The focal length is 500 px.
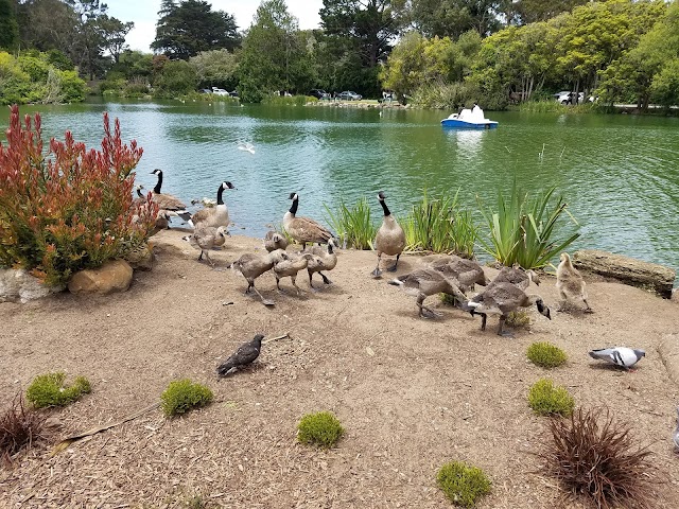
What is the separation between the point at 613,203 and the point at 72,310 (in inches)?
685

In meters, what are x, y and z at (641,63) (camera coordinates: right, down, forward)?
(30.33, -19.24, 50.47)

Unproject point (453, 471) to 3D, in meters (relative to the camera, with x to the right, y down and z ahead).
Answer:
(0.90, 1.70, 3.94)

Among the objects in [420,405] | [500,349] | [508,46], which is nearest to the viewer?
[420,405]

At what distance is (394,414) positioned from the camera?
4.75 metres

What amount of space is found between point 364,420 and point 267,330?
204 cm

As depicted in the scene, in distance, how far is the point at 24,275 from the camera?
271 inches

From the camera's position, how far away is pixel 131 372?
17.7 ft

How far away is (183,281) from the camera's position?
7762 mm

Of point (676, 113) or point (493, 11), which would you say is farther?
point (493, 11)

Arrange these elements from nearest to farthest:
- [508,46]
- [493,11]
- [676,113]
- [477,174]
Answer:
1. [477,174]
2. [676,113]
3. [508,46]
4. [493,11]

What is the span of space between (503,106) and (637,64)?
50.7 feet

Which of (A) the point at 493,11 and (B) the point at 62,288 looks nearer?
(B) the point at 62,288

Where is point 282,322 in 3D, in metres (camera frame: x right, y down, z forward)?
(-0.73, 0.88, 6.47)

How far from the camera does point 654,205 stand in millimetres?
17375

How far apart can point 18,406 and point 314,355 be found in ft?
9.74

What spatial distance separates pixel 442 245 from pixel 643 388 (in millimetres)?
6136

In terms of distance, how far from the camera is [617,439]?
386 cm

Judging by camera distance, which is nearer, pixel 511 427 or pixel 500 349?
pixel 511 427

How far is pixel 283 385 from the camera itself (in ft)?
17.1

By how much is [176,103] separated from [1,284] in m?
76.6

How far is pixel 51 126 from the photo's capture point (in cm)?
3616

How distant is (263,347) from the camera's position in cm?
586
